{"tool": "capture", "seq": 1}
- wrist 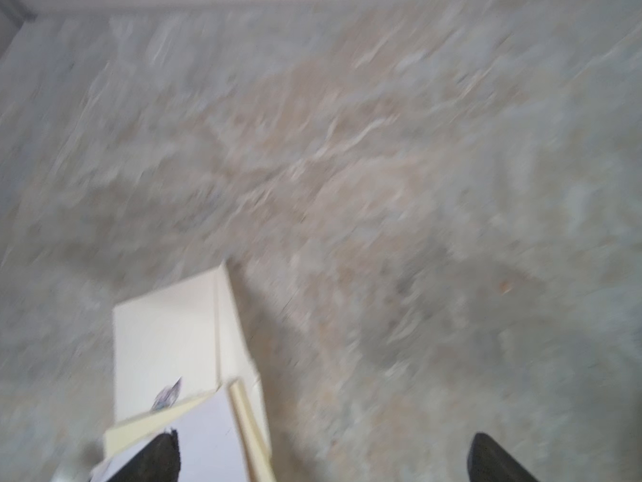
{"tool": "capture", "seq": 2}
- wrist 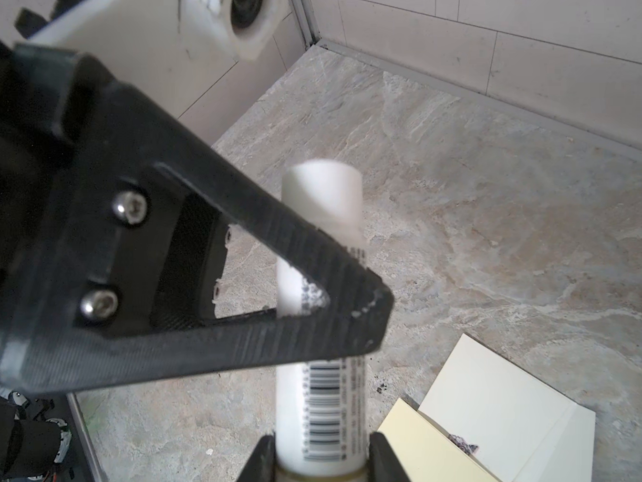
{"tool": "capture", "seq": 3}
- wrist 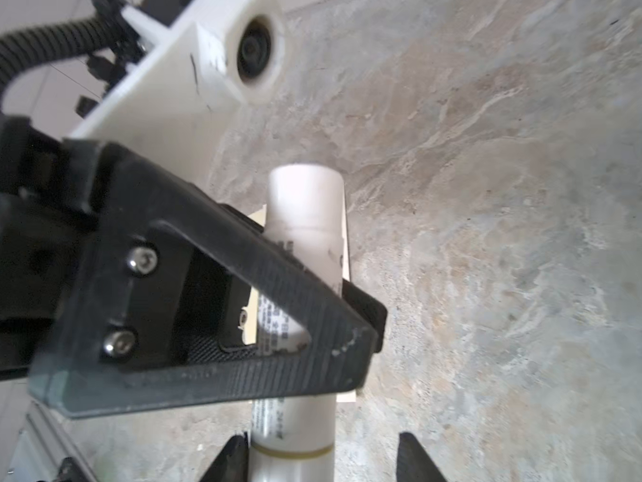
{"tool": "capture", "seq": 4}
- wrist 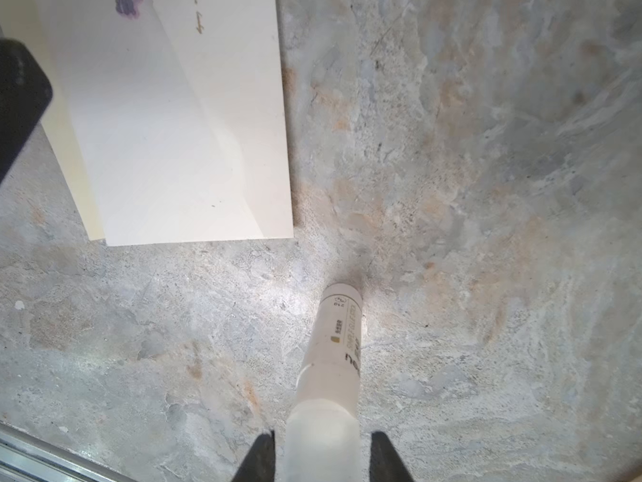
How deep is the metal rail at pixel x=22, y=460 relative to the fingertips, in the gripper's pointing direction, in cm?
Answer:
Approx. 13.2 cm.
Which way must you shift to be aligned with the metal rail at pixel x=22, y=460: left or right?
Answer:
Left.
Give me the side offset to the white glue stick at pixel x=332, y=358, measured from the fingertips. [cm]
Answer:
Right: 0.8 cm.
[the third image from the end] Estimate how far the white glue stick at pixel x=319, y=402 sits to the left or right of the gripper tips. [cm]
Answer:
Right: 0.2 cm.
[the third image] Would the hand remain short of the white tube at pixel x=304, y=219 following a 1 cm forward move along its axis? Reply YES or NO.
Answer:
YES.
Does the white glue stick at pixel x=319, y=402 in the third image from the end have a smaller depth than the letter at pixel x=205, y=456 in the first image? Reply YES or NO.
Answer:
YES.
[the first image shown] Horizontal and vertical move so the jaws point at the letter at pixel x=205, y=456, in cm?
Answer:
Left: 8.0 cm, down: 13.8 cm.
